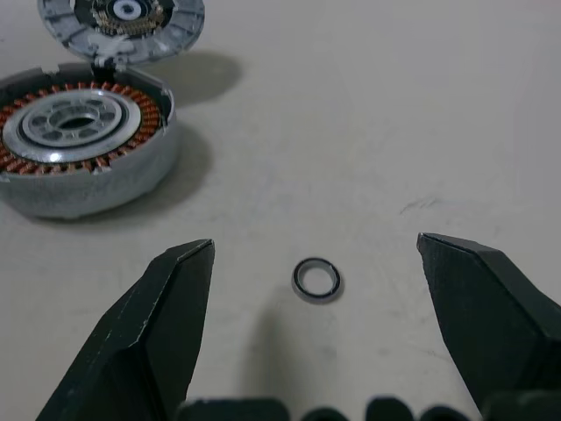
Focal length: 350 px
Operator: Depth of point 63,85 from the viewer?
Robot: Around 180 mm.
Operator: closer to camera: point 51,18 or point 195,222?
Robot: Point 195,222 is in front.
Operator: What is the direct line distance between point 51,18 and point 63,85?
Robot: Best guess: 41 mm.
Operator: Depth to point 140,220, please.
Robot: Point 140,220 sits about 155 mm away.
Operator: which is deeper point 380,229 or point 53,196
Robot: The farther one is point 380,229.
